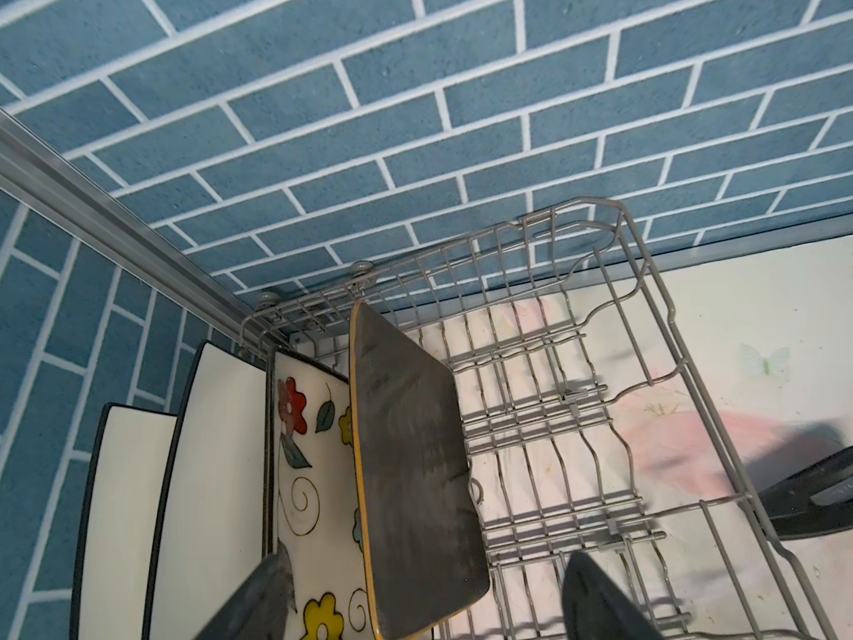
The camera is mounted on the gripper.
Side of the gripper the black plate seen at x=410, y=460 is on (as seen in the image): left
As viewed by the camera, the flowered plate seen at x=307, y=441 sits, relative to the gripper fingers, on the left.
